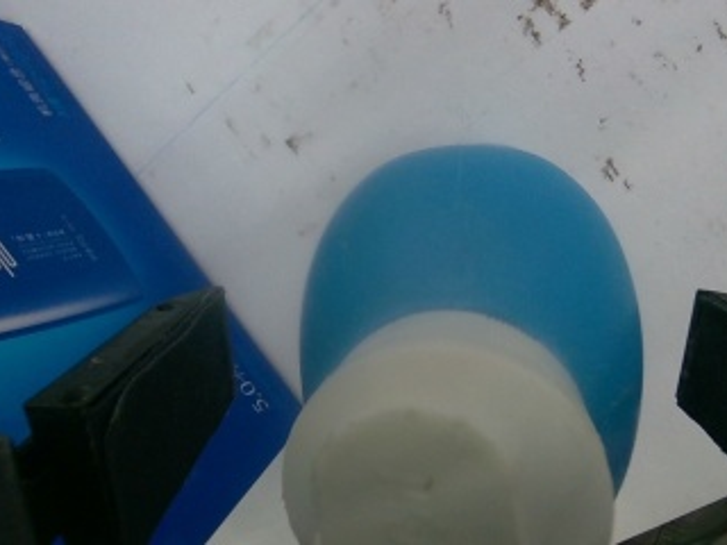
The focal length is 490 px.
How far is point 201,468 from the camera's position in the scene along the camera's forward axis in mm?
191

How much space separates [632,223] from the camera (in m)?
0.204

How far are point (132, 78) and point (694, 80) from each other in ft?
0.835

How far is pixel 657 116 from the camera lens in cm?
19.3

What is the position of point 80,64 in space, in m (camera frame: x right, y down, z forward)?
(-0.141, -0.104, 0.256)

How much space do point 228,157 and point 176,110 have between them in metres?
0.035

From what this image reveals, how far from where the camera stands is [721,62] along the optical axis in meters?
0.182

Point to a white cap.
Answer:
[446, 453]

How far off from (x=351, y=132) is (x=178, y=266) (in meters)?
0.106

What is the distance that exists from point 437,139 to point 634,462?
180mm

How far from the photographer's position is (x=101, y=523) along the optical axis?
0.213 feet

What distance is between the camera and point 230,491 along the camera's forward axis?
0.646 ft

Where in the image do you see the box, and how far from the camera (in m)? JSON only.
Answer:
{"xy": [14, 248], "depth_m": 0.182}

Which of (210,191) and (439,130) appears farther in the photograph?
(210,191)

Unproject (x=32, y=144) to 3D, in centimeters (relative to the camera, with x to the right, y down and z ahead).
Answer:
(-13.8, -5.4, 21.7)

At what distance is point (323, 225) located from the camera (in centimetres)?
24.1

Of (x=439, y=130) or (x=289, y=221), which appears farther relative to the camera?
(x=289, y=221)

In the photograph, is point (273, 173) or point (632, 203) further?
point (273, 173)

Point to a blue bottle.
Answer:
(469, 273)

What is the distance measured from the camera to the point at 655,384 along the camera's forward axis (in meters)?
0.215
